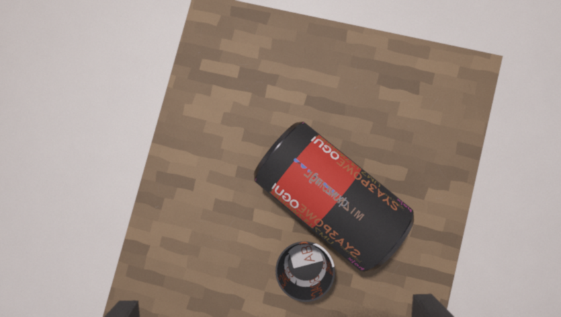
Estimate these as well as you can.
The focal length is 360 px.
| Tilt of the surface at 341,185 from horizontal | 17 deg |
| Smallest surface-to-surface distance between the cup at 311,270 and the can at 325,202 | 0.5 cm |
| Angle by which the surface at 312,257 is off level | 0 deg |
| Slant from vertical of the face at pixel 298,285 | 11 deg |
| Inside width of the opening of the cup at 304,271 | 4.5 cm |
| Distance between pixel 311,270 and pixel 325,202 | 8.6 cm |
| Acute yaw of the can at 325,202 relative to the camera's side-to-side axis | 40 deg |
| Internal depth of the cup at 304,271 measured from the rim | 3.5 cm |
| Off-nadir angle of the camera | 7 deg |
